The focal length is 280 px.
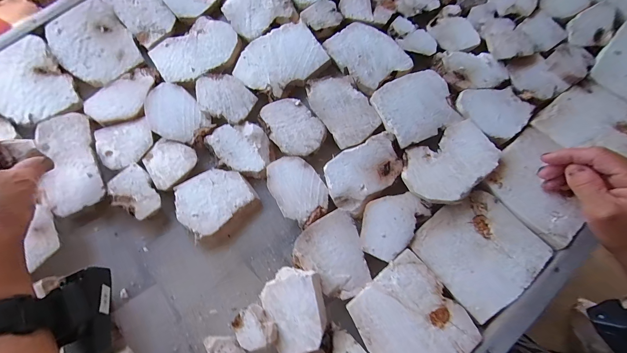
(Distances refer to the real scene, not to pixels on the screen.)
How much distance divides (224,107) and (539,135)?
15.35 inches

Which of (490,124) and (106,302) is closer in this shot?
(106,302)

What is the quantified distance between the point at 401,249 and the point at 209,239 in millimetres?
216

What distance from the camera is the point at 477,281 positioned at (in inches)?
11.69

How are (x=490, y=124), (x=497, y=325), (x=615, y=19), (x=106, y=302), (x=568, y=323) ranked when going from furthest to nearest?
(x=568, y=323) → (x=615, y=19) → (x=490, y=124) → (x=497, y=325) → (x=106, y=302)

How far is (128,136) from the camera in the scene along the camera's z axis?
358 millimetres

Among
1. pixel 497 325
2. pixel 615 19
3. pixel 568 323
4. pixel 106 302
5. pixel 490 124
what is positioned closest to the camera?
pixel 106 302

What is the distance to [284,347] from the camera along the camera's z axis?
0.287 m

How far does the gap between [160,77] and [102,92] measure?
0.075 m

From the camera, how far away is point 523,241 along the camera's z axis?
0.988 ft

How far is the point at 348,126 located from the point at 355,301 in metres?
0.196

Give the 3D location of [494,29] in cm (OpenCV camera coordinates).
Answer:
(24.4, -19.9, 38.4)

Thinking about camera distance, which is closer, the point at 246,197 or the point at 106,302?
the point at 106,302

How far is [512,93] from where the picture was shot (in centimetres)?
35.7

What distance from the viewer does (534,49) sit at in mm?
376

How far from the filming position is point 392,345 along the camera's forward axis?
282mm

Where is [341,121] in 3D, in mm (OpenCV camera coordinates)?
(35, -67, 345)

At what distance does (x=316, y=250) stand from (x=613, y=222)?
275 millimetres

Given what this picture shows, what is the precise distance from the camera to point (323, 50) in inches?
14.22

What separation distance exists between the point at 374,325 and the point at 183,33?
1.414ft

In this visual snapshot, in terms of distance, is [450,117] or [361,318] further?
[450,117]

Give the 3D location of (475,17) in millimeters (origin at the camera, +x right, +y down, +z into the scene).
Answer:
(228, -225, 401)

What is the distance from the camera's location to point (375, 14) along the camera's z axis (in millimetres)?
391
